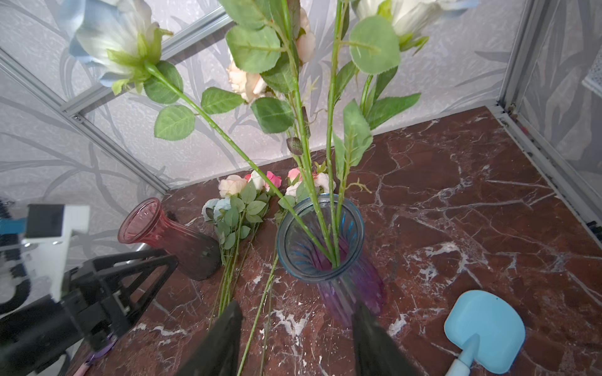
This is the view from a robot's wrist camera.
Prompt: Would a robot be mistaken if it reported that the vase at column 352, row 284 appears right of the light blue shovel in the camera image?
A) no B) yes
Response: B)

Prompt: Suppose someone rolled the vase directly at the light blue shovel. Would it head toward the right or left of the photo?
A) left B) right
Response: B)

